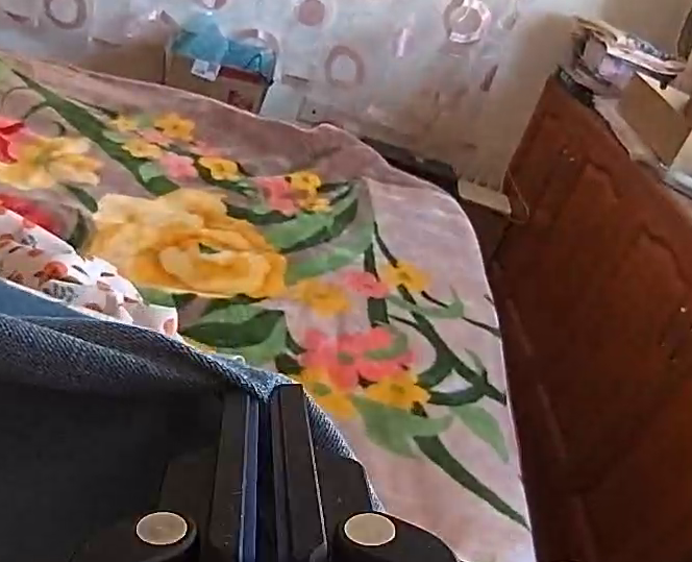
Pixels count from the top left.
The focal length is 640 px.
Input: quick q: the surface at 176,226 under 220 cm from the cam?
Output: yep
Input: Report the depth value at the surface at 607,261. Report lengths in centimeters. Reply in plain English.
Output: From the viewpoint of this photo, the surface at 607,261 is 143.0 cm away.
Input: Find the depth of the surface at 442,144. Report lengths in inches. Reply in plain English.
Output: From where the picture was taken, the surface at 442,144 is about 77.8 in away.
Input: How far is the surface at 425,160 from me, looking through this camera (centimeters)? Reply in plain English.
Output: The z-distance from the camera to the surface at 425,160 is 198.9 cm.
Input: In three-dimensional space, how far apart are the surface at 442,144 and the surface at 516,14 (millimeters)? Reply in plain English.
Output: The distance separating the surface at 442,144 and the surface at 516,14 is roughly 463 mm.
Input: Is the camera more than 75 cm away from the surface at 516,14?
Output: yep
